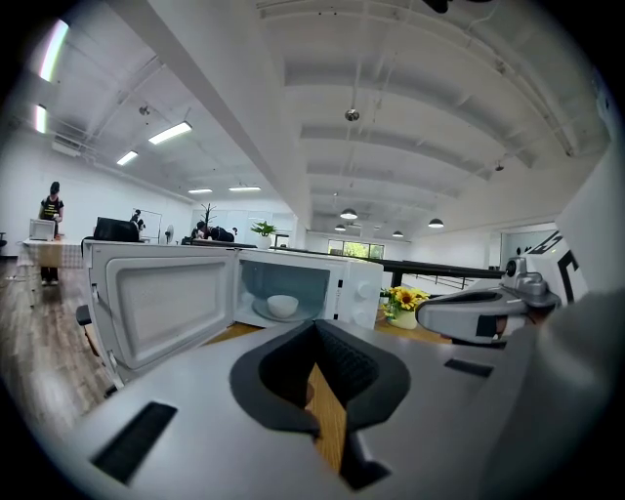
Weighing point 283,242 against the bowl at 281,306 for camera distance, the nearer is the bowl at 281,306.
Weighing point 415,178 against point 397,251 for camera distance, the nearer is point 415,178.
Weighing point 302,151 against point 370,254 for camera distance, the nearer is point 302,151.
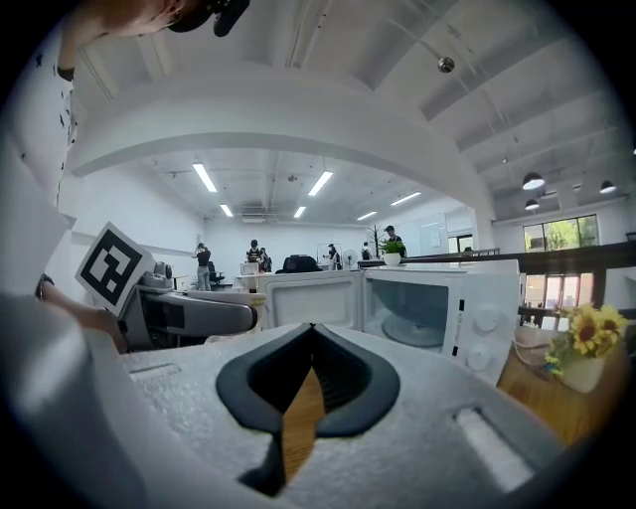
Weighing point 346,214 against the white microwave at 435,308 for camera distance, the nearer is the white microwave at 435,308.
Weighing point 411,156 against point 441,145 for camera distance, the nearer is point 411,156.
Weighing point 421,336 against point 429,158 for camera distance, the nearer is point 421,336.
